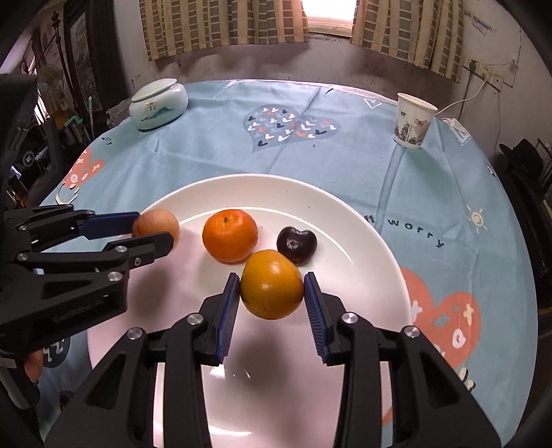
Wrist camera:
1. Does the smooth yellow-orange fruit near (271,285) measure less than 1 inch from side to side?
No
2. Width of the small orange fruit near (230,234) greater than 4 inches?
No
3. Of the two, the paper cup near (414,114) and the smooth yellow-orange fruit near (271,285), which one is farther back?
The paper cup
